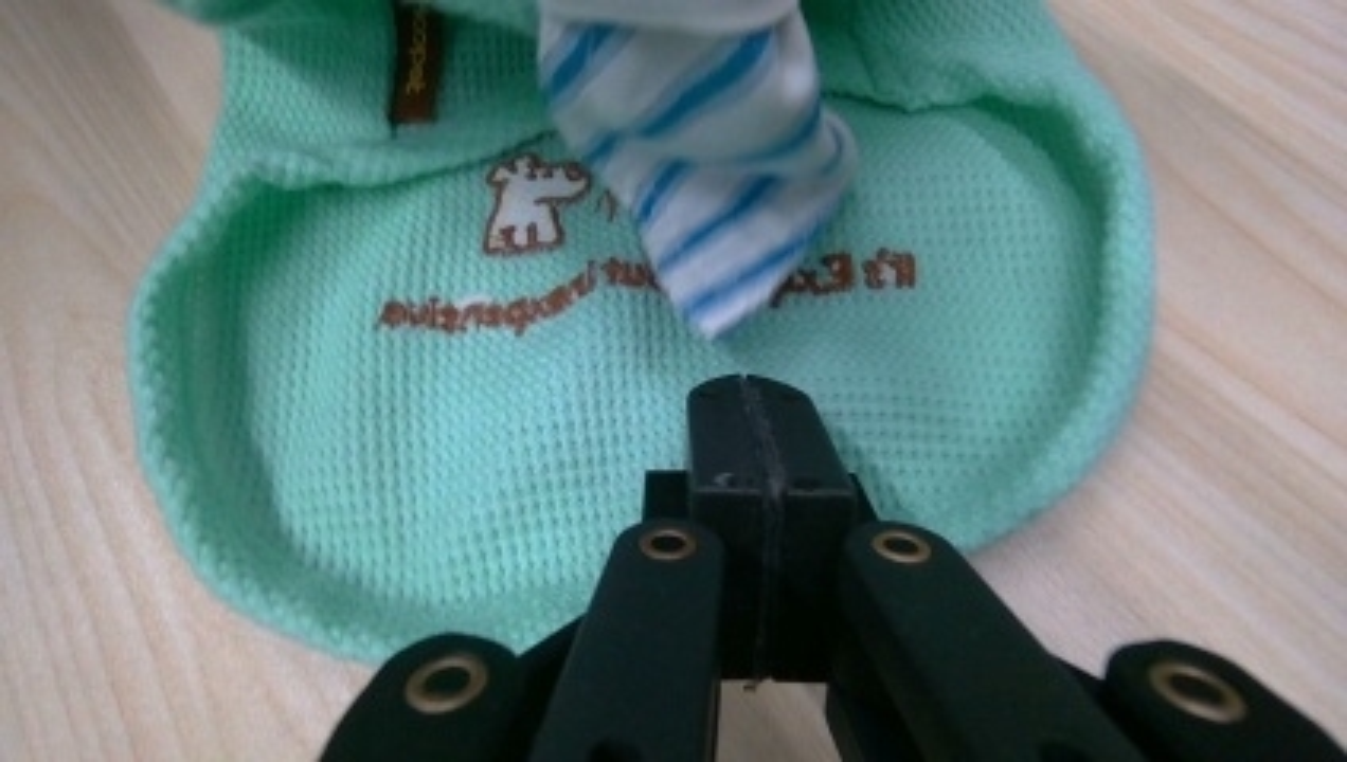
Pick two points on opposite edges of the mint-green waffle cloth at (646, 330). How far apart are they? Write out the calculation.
Physical size ≈ 17.4 cm
Edges: (131, 330), (1148, 330)
Apparent size = 1148 - 131 = 1017 px
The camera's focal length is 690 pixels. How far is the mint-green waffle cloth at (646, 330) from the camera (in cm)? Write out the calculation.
Depth = focal length × physical size / apparent size = 690 × 17.4 / 1017 = 11.8 cm
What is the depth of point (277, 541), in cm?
11.2
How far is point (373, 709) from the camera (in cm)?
5.0
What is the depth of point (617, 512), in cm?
9.8
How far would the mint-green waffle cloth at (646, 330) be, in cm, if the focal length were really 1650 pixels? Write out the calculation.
Depth = focal length × physical size / apparent size = 1650 × 17.4 / 1017 = 28.2 cm
